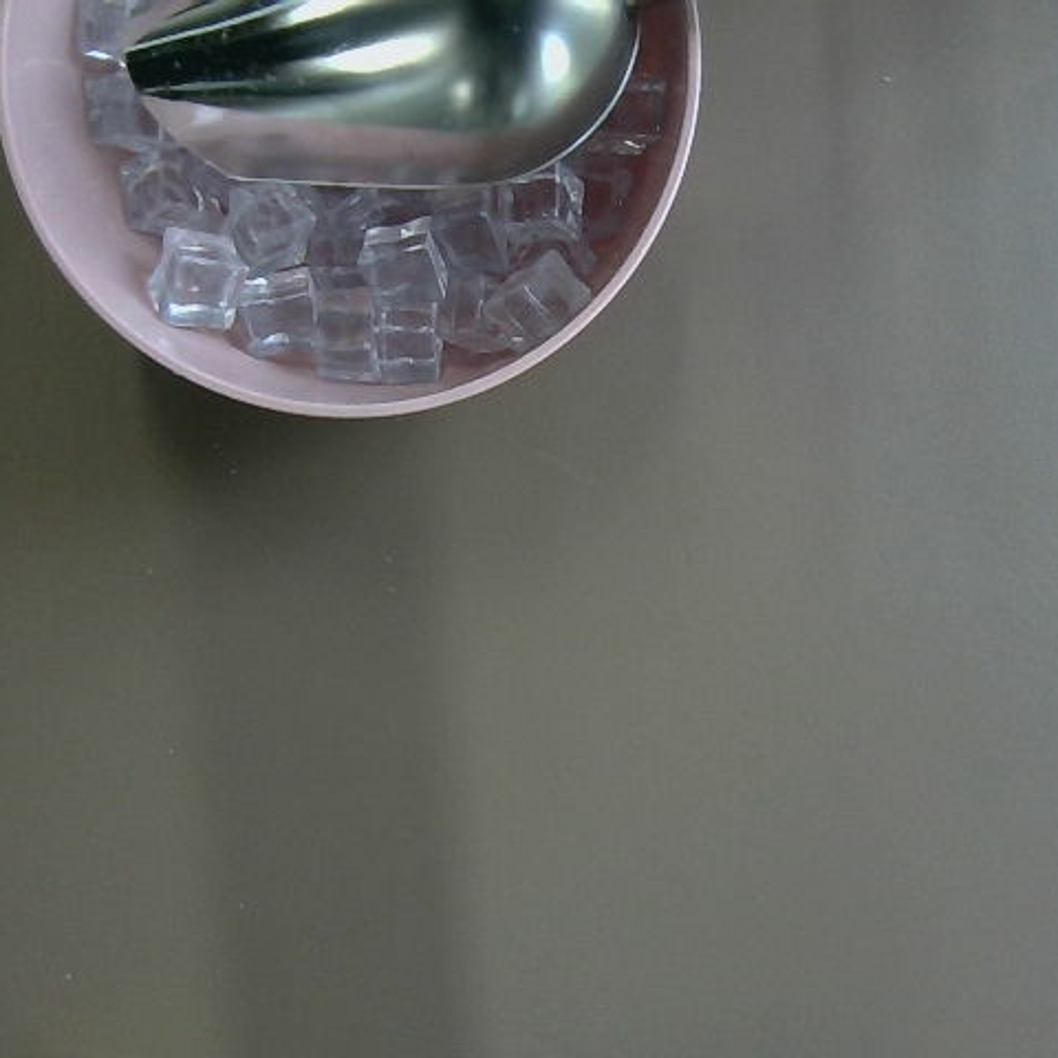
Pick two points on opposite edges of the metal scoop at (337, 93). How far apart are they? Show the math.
Physical span ~ 14.1 cm
Edges: (144, 93), (618, 93)
Span in pixels = 618 - 144 = 474 px
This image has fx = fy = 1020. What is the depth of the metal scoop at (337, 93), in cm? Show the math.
Distance from the camera = focal length * physical span / span in pixels = 1020 * 14.1 / 474 = 30.3 cm
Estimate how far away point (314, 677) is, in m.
0.390
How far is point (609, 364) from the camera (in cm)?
38.9
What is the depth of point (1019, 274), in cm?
39.0
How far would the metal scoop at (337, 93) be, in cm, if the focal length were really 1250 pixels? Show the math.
Distance from the camera = focal length * physical span / span in pixels = 1250 * 14.1 / 474 = 37.2 cm
